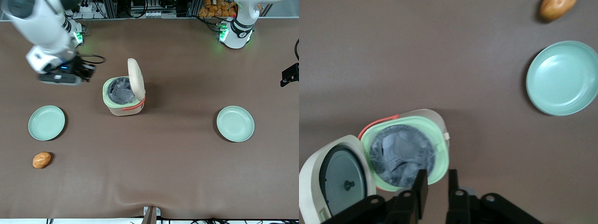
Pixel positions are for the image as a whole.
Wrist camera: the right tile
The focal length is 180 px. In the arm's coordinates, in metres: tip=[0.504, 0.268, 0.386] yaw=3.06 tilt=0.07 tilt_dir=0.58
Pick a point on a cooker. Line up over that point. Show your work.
Cooker: pixel (439, 140)
Spot straight below the gripper: (454, 108)
Error right in the picture ≈ -0.027 m
Error up in the picture ≈ -0.042 m
Picture right, in the arm's axes = (cos(yaw), sin(yaw)) = (cos(3.06), sin(3.06)) = (-0.997, 0.082)
Picture up, in the arm's axes = (-sin(yaw), cos(yaw)) = (-0.082, -0.997)
Move = error right * picture right + error up * picture up = -0.027 * (-0.997, 0.082) + (-0.042) * (-0.082, -0.997) = (0.030, 0.040) m
Target = tip + move = (0.504, 0.268) + (0.030, 0.040) = (0.534, 0.308) m
Distance to move = sqrt(0.030^2 + 0.040^2) = 0.050 m
Lined up before the move (within 0.02 m)? 0.050 >= 0.02, so no
